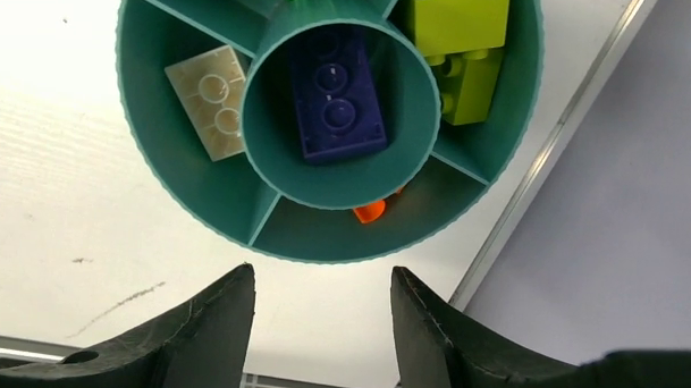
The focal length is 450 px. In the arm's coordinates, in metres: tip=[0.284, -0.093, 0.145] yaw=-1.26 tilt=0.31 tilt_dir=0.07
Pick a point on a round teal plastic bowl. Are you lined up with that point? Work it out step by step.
Round teal plastic bowl: at (301, 233)
Where the gripper would land: (313, 126)
Gap right in the picture: about -0.008 m
Gap up in the picture: about -0.023 m
Picture right, in the arm's axes = (cos(yaw), sin(yaw)) = (cos(-1.26), sin(-1.26)) = (0.306, -0.952)
Picture up, in the arm's axes = (-sin(yaw), cos(yaw)) = (0.952, 0.306)
Move = gap right * picture right + gap up * picture up = -0.008 * (0.306, -0.952) + (-0.023) * (0.952, 0.306) = (-0.024, 0.001) m
Target = tip + move = (0.284, -0.093) + (-0.024, 0.001) = (0.260, -0.092) m
Length of the move = sqrt((-0.024)^2 + 0.001^2) = 0.024 m
Lined up (within 0.02 m)? 0.024 >= 0.02, so no
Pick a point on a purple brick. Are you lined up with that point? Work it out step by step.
Purple brick: at (336, 100)
Where the gripper would land: (313, 126)
Gap right in the picture: about 0.009 m
Gap up in the picture: about 0.041 m
Picture right, in the arm's axes = (cos(yaw), sin(yaw)) = (cos(-1.26), sin(-1.26)) = (0.306, -0.952)
Picture up, in the arm's axes = (-sin(yaw), cos(yaw)) = (0.952, 0.306)
Move = gap right * picture right + gap up * picture up = 0.009 * (0.306, -0.952) + 0.041 * (0.952, 0.306) = (0.042, 0.004) m
Target = tip + move = (0.284, -0.093) + (0.042, 0.004) = (0.326, -0.089) m
Length of the move = sqrt(0.042^2 + 0.004^2) = 0.042 m
Lined up (within 0.02 m)? 0.042 >= 0.02, so no
